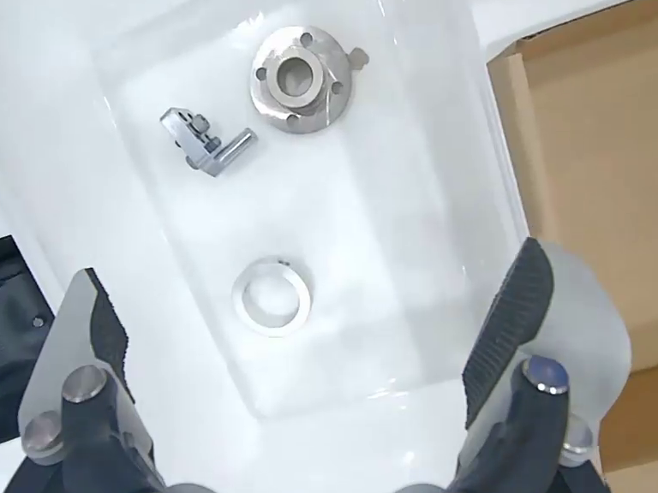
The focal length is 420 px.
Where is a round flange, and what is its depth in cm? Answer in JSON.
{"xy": [300, 84], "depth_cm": 24.0}
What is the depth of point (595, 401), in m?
0.08
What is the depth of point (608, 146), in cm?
23.4
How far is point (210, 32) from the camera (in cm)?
23.8
